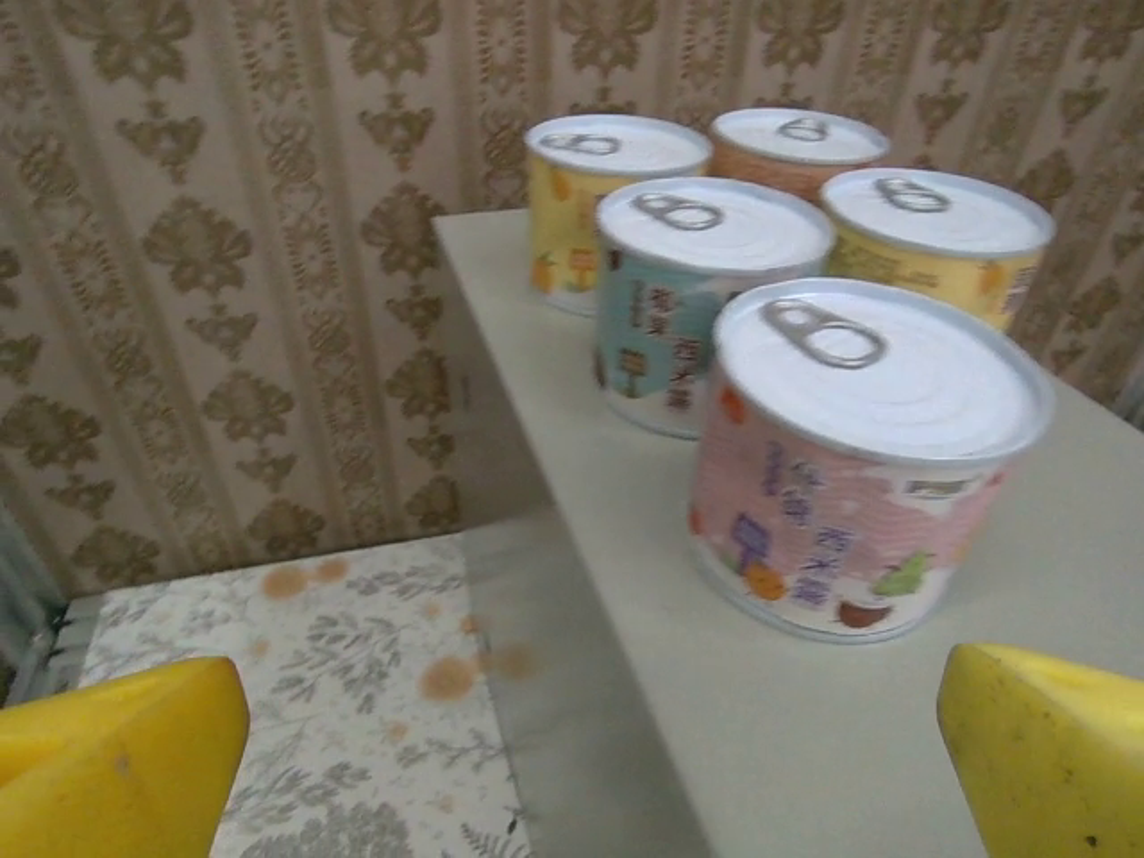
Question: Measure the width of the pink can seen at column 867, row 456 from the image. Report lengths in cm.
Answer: 6.5 cm

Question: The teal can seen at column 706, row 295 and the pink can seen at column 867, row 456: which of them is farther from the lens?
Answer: the teal can

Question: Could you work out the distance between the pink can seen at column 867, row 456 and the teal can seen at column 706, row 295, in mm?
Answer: 80 mm

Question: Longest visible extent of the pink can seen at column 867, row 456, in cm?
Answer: 9.4 cm

